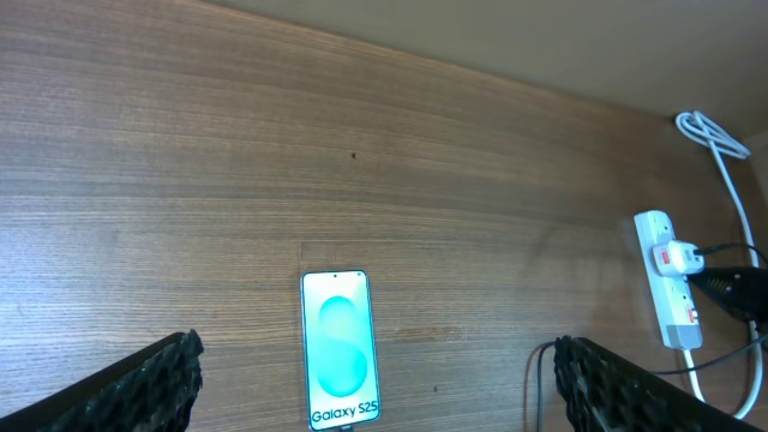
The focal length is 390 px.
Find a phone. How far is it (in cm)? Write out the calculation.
Position in the image: (340, 343)
Endpoints: (305, 352), (375, 347)
Apparent size = √((375 − 305)² + (352 − 347)²) = 70 px
Real size ≈ 6.9 cm
Distance from the camera = focal length × real size ÷ apparent size = 390 × 6.9 ÷ 70 = 38.4 cm
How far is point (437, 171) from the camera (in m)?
0.497
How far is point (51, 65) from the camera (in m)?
0.366
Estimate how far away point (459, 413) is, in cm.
40.9
